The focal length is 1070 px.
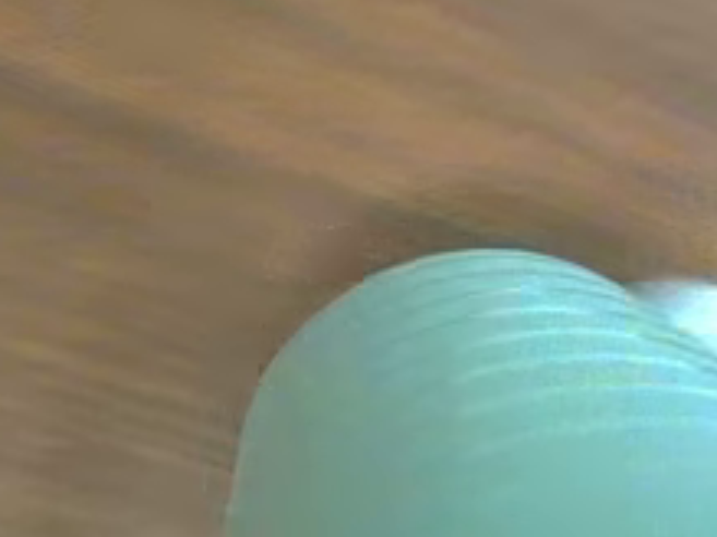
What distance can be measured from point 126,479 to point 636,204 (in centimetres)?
20.1

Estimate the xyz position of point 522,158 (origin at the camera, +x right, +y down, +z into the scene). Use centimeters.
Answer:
(5.3, -3.6, 37.2)

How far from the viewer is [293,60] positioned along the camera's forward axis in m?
0.341

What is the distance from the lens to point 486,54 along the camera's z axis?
0.368 m

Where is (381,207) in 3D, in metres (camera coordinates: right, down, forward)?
(0.006, -0.019, 0.351)

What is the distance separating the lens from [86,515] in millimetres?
310

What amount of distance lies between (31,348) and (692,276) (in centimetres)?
23.4

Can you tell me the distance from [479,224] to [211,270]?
9.4cm

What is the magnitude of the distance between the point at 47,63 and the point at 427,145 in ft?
0.410

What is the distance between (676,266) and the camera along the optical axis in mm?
396

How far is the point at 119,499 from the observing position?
0.314m

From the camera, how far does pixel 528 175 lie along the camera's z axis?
373 millimetres

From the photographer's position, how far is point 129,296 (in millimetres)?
317

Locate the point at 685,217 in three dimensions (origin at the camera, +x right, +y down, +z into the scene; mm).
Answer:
(114, -17, 397)

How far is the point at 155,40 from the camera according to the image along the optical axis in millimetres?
324

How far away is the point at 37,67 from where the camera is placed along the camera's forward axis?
0.309 metres
